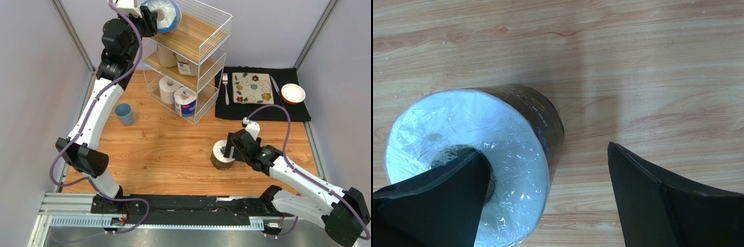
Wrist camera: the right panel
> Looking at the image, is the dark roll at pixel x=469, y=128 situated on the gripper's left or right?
Left
